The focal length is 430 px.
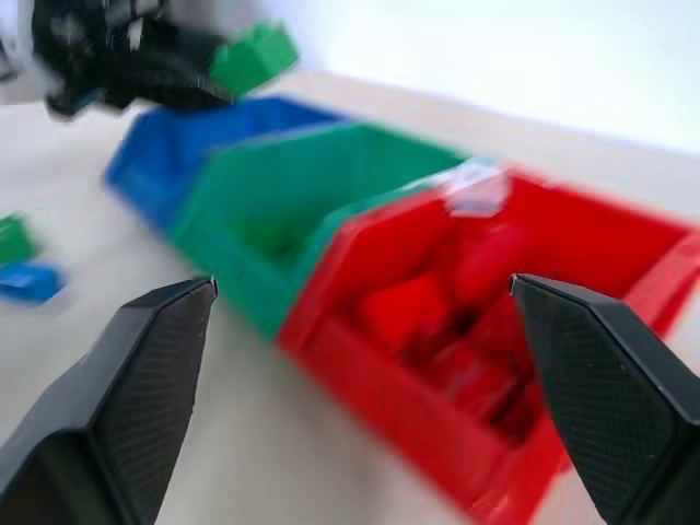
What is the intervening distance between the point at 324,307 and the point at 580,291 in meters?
0.13

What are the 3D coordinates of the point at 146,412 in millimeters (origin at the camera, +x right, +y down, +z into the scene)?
(-30, 23, 66)

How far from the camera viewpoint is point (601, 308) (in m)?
0.07

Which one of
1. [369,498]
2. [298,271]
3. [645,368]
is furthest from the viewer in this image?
[298,271]

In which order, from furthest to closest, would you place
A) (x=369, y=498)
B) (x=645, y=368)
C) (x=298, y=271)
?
(x=298, y=271) → (x=369, y=498) → (x=645, y=368)

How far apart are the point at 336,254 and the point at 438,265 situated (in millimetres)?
66

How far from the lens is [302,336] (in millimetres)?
199

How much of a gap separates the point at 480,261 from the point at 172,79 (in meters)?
0.19

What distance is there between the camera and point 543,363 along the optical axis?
89 millimetres

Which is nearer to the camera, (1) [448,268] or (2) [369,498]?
(2) [369,498]

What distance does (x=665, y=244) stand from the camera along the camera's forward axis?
219 millimetres

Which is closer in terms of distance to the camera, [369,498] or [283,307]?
[369,498]

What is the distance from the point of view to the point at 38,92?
22.6cm

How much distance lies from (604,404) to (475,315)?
157mm

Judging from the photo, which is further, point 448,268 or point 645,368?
point 448,268

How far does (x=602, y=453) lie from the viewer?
69 millimetres

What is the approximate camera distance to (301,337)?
19.9 centimetres

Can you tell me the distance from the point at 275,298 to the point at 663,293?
0.17m

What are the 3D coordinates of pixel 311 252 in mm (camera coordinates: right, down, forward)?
(-15, -4, 208)

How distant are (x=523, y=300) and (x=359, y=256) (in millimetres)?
114

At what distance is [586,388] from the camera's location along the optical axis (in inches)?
2.86

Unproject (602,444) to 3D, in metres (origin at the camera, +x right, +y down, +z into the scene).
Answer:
(0.042, 0.030, 0.069)

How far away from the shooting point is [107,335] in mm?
68
